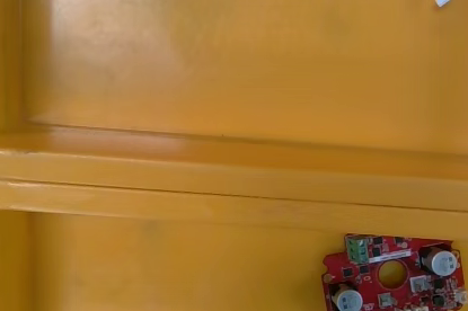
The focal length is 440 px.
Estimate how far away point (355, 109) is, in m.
0.270
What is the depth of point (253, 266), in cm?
29.3
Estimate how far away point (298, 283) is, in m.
0.296
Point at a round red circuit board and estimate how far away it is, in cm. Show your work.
Location: (393, 291)
Edge pixels: (324, 293), (467, 298)
Span in pixels = √((467 − 324)² + (298 − 293)²) = 143 px
Physical span ≈ 9.3 cm
Distance from the camera = focal length × physical span ÷ span in pixels = 440 × 9.3 ÷ 143 = 28.6 cm
